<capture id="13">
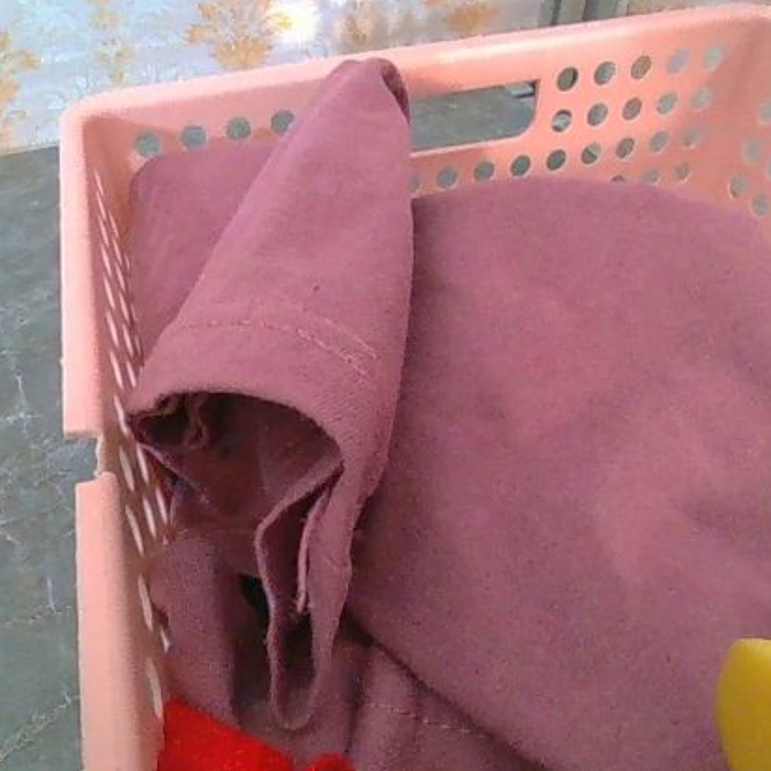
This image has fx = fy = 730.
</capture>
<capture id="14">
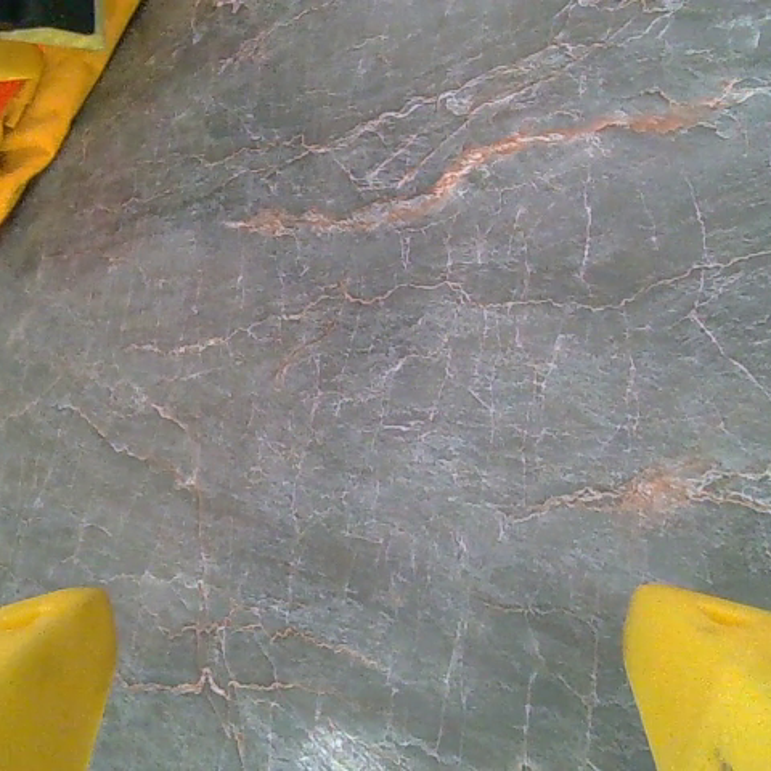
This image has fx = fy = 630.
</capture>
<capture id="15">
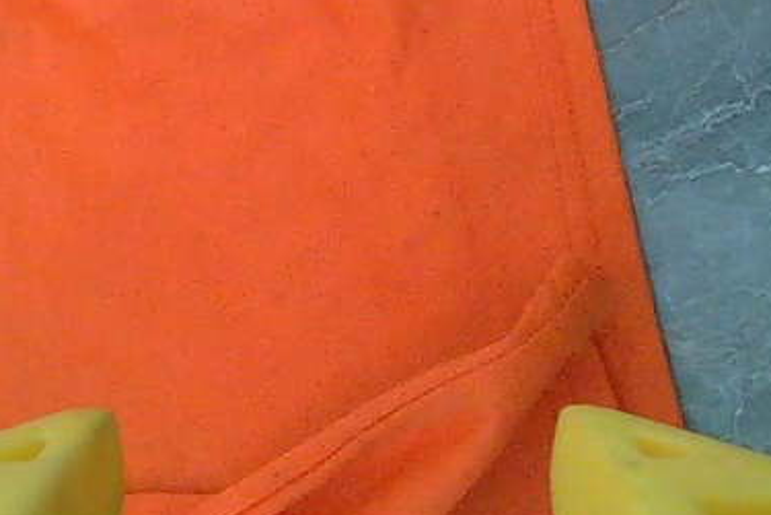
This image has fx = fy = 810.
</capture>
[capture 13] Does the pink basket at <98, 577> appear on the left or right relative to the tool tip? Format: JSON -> {"answer": "left"}
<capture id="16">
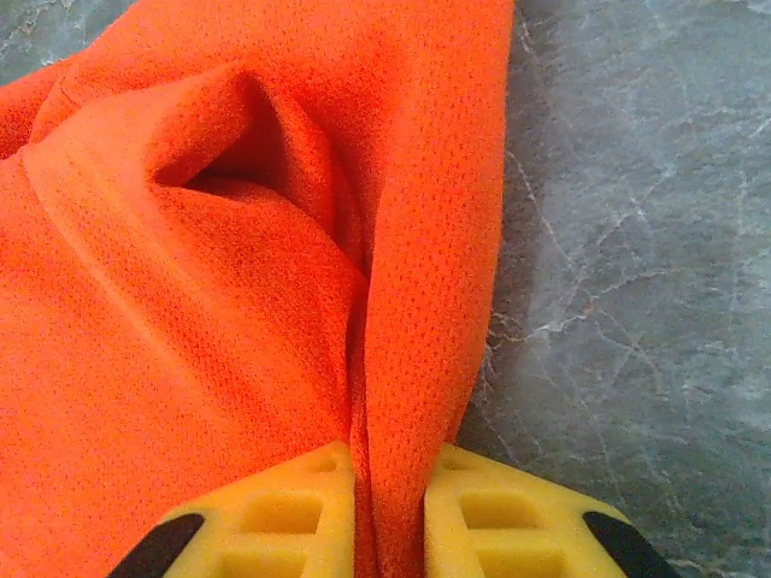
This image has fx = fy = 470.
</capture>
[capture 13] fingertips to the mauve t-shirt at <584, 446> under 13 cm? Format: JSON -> {"answer": true}
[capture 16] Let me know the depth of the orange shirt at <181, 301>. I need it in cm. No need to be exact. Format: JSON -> {"answer_cm": 9}
